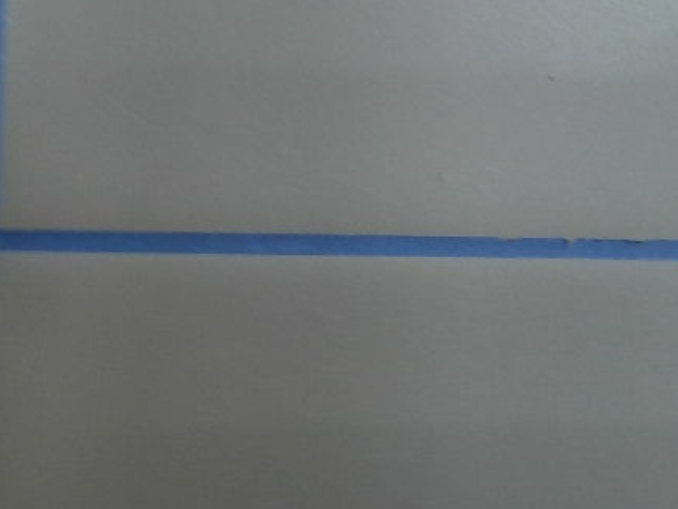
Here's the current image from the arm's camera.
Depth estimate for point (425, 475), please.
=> 32.8 cm
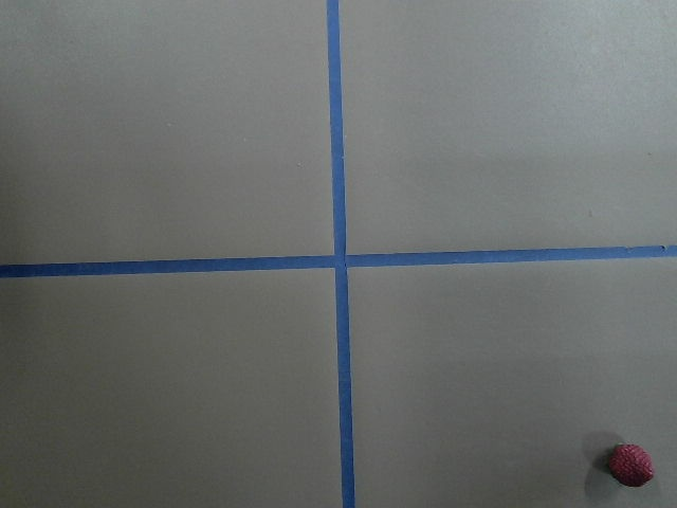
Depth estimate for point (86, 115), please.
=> 39.3 cm
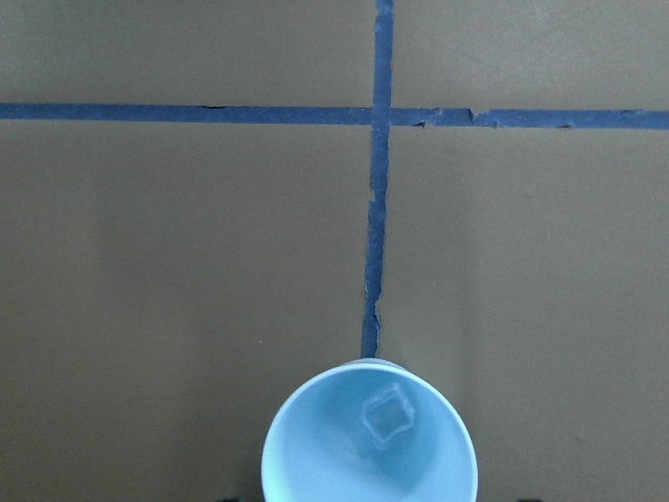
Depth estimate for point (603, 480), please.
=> 24.2 cm
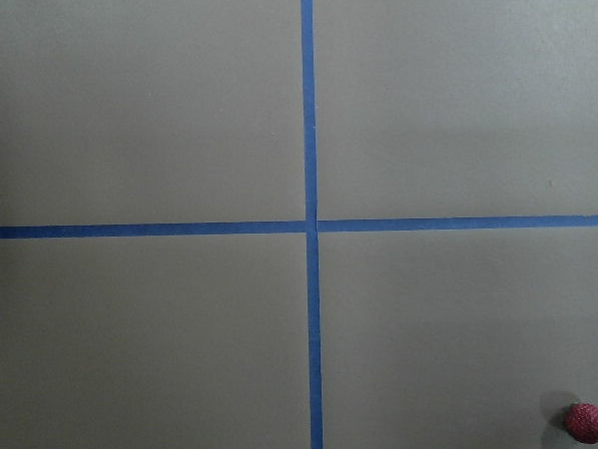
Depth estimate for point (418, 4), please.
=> 39.9 cm
